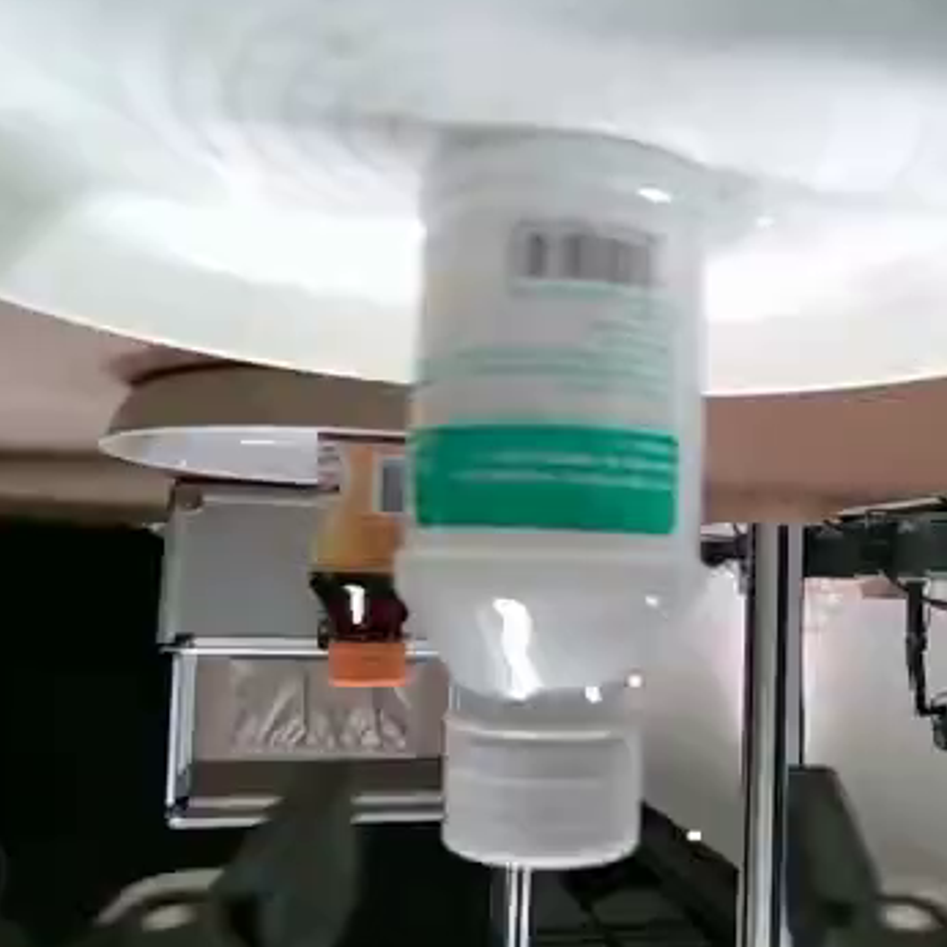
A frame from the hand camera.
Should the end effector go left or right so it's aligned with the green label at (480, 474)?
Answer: left
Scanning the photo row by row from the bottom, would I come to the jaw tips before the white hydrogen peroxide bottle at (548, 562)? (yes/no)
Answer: yes
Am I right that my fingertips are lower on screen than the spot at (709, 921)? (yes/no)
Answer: no
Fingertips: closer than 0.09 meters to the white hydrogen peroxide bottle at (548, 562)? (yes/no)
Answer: yes
